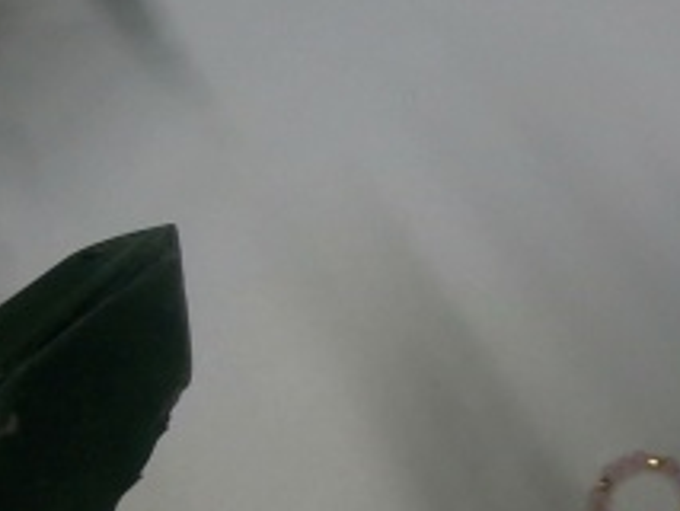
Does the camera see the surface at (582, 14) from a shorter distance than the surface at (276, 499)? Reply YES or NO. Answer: NO
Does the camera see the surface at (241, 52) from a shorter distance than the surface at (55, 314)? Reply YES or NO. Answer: NO
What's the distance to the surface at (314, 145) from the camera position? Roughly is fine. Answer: 10 in
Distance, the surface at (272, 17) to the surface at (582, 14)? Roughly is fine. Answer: 5 in
